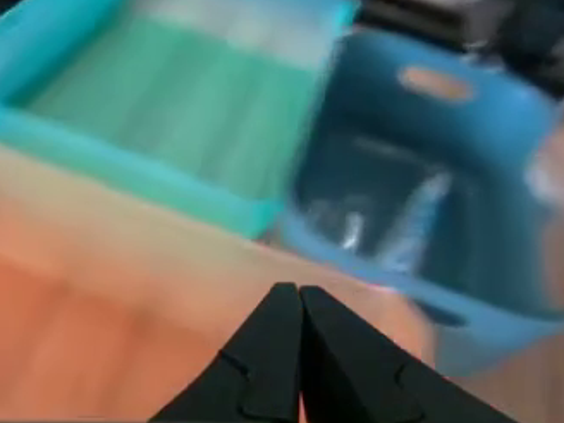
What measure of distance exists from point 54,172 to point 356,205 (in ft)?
0.619

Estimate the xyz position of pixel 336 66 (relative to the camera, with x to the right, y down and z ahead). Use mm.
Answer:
(36, -97, 377)

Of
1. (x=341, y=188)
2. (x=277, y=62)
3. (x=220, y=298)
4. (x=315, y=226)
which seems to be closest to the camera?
(x=220, y=298)

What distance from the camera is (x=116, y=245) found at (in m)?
0.250

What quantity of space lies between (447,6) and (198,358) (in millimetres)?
503

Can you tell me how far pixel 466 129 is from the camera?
1.294 ft

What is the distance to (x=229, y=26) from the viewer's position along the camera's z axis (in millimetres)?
471

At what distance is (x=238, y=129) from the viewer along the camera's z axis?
0.394 metres

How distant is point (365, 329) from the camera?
8.5 centimetres

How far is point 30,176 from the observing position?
0.238 meters

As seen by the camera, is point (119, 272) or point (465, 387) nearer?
point (119, 272)

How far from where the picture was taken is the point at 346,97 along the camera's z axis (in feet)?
1.298

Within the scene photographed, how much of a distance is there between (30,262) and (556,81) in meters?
0.493

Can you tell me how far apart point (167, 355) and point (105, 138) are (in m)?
0.156

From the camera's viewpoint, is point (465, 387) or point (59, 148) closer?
point (59, 148)

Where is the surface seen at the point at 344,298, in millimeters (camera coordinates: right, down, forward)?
(26, 37, 236)

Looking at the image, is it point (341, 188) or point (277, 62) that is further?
point (277, 62)

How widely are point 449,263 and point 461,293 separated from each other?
0.021 metres

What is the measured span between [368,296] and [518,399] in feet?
0.415

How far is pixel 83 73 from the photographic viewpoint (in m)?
0.391

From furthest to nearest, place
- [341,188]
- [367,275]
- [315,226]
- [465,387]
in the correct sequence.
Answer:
[341,188] → [315,226] → [465,387] → [367,275]

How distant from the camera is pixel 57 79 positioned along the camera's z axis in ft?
1.231

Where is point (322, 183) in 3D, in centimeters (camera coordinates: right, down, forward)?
(2.6, -1.8, 36.7)
